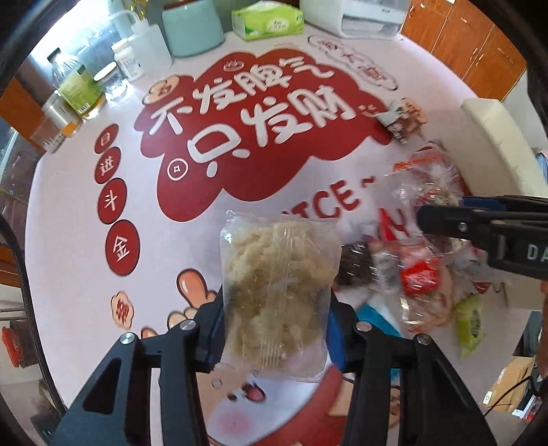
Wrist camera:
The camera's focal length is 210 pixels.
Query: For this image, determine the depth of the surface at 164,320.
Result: 16.3 centimeters
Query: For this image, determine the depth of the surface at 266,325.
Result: 9.6 centimeters
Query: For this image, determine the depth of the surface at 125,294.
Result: 16.9 centimeters
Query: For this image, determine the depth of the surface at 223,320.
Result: 9.1 centimeters
